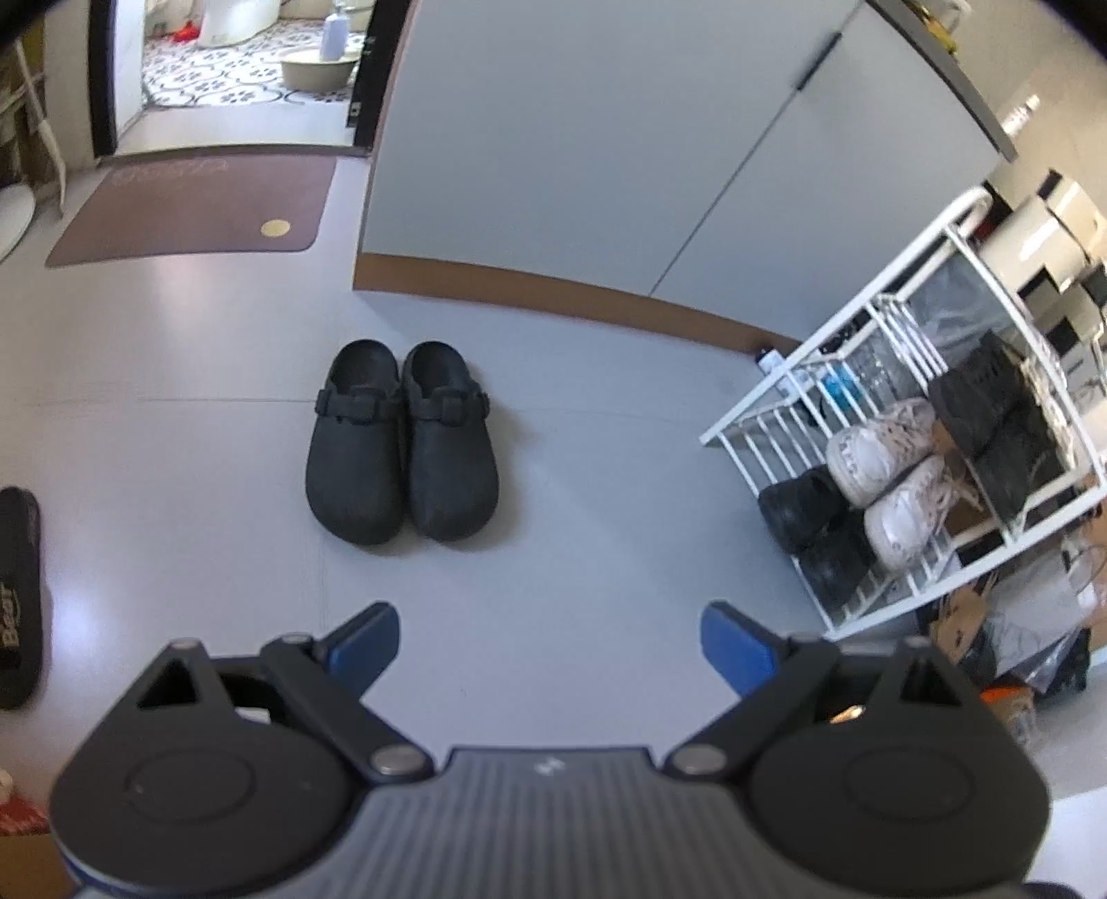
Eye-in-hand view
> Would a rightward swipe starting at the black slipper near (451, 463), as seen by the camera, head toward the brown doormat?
no
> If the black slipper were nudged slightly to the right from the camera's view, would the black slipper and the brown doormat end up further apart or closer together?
further apart
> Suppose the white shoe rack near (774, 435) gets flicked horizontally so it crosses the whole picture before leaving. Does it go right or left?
left
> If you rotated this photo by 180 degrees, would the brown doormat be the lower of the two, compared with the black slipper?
yes
